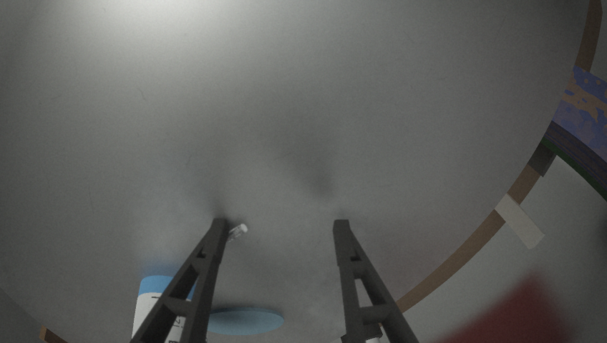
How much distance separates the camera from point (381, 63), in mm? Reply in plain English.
It's roughly 84mm from the lens.
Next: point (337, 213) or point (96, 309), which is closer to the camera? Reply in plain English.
point (337, 213)
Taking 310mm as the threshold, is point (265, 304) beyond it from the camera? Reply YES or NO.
NO
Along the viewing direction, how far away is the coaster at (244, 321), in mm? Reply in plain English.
About 200mm.
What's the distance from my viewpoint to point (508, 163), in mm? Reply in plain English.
152mm.
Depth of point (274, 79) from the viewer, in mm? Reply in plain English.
Point (274, 79) sits about 80mm away.
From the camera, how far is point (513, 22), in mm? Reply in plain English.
Somewhere near 75mm.
